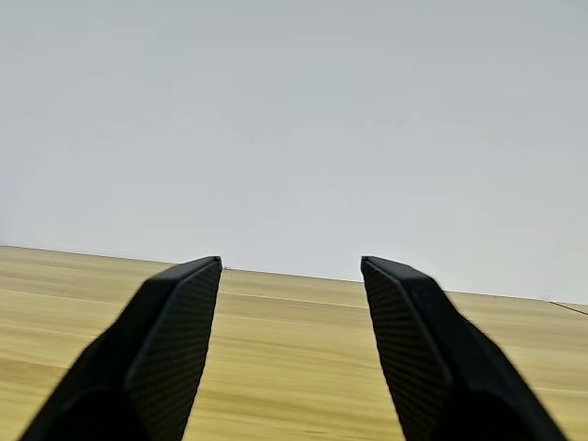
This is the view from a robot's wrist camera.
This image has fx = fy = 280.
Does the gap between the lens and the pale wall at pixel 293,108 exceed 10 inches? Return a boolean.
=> True
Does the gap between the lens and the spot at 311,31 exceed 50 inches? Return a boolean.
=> False
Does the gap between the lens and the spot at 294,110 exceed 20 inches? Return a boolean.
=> True
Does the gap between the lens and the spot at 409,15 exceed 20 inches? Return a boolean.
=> True
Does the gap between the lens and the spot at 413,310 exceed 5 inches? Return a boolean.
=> False
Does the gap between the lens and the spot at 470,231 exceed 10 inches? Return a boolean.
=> True
